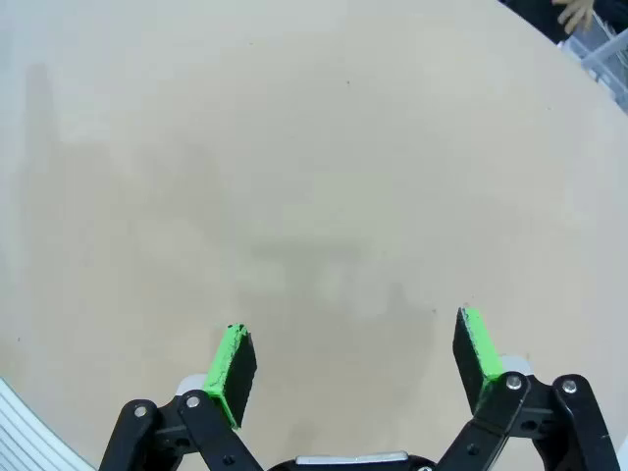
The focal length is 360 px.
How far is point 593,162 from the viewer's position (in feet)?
0.996

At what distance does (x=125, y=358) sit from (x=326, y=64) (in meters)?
0.287

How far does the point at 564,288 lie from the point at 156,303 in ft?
1.166

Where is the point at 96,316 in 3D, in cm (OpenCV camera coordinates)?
(-16.9, 5.7, 23.2)

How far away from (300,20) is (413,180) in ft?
0.598

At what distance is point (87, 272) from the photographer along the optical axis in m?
0.235

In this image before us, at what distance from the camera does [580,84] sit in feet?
1.030

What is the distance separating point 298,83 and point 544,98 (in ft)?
0.845

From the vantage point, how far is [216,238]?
251 mm

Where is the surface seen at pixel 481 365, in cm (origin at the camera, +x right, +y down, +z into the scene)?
(5.0, 3.8, 9.7)

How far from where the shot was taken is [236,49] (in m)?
0.276

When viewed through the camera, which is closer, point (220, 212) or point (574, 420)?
point (574, 420)

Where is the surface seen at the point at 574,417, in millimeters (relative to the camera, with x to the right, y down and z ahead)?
(67, 46, 69)

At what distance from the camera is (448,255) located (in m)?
0.270

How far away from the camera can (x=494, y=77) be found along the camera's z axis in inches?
11.70

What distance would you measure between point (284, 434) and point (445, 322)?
15.1 centimetres

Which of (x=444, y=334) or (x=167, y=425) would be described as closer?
(x=167, y=425)

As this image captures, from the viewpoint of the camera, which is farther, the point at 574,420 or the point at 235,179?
the point at 235,179

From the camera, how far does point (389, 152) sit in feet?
0.900

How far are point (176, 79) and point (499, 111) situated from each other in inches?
11.64

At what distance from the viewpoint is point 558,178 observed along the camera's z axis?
0.970ft
